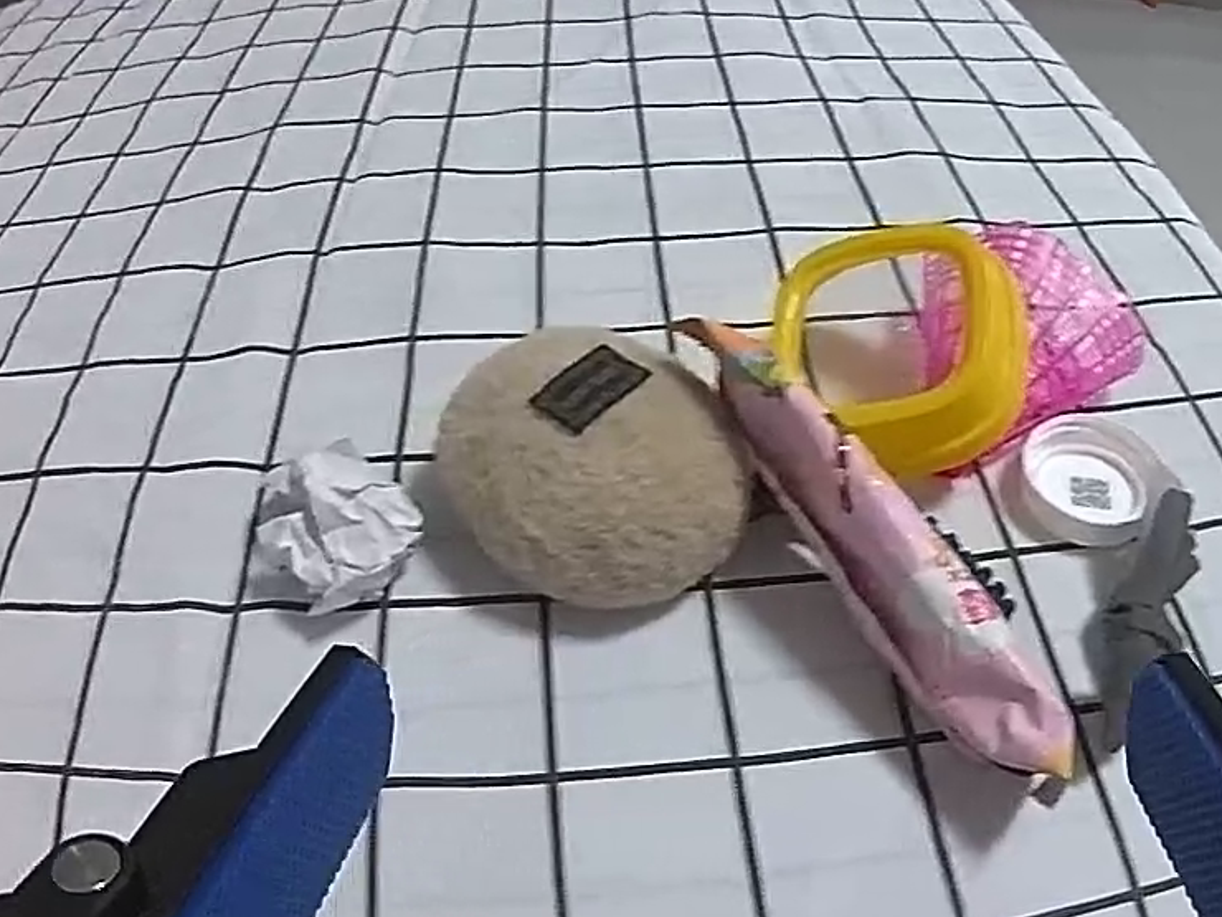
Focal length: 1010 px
**Question:** Scanning the image column by column from left to right, which do you reach first, the pink snack wrapper located at column 894, row 579 or the crumpled paper ball located at column 332, row 524?
**Answer:** the crumpled paper ball

**Question:** If a divider were set up midway between the grey rag located at column 1141, row 612 and the pink snack wrapper located at column 894, row 579, which compartment would the grey rag located at column 1141, row 612 end up in, from the camera's view: right or left?
**Answer:** right

**Question:** Which side edge, right or left, could the crumpled paper ball located at column 332, row 524 reach with the shorter sideways trip?
**Answer:** left

**Question:** Which direction, left or right, would a camera pan that heads toward the white lid located at column 1087, row 483?
**Answer:** right

